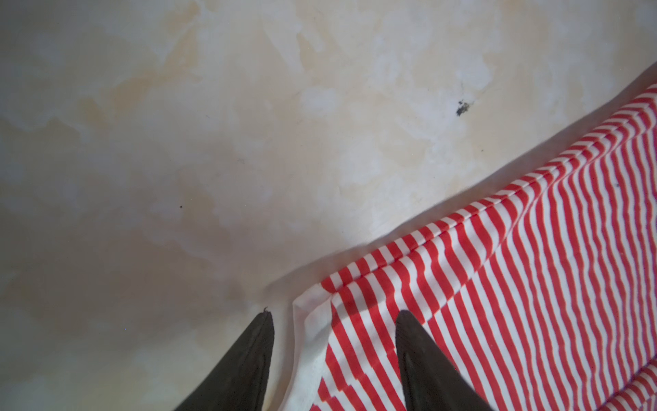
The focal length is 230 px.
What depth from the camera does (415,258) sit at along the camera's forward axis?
11.9 cm

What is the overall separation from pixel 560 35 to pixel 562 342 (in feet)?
0.59

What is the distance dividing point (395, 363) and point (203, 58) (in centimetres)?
16.6

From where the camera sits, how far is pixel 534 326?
14.8 cm

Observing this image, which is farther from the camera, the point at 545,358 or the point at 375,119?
the point at 545,358

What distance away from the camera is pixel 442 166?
0.396 ft

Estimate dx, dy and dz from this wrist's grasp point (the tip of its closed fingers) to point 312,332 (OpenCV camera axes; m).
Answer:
(-0.008, 0.011, 0.020)

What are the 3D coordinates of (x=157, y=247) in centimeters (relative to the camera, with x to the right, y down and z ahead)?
(-7.2, 1.9, 9.6)

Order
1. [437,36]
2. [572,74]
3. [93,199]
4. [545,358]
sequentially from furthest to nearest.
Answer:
[545,358]
[572,74]
[437,36]
[93,199]

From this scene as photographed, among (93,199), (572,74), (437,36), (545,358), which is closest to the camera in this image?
(93,199)

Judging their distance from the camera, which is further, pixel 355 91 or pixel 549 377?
pixel 549 377

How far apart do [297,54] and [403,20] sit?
53 millimetres

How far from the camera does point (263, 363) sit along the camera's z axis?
0.282 ft

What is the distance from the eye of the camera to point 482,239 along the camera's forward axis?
127mm

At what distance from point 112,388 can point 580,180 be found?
0.877 ft

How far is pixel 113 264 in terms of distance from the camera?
93 mm

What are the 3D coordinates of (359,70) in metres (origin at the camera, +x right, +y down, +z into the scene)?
(0.013, -0.055, 0.106)

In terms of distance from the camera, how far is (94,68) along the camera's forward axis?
8.5 cm

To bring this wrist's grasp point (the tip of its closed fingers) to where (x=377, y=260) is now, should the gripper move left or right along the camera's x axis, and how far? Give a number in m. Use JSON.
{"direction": "right", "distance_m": 0.025}

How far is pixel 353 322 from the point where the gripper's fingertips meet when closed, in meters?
0.03

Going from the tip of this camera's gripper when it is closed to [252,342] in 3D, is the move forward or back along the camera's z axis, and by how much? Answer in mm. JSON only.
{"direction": "back", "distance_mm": 19}

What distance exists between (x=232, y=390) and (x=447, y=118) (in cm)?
13.5

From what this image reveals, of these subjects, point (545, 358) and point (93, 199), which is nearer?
point (93, 199)

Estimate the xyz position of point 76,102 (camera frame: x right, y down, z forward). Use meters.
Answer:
(-0.094, -0.033, 0.085)

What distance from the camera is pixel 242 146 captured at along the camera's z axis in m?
0.10

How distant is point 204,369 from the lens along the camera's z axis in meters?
0.11

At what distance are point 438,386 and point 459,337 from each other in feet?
0.31
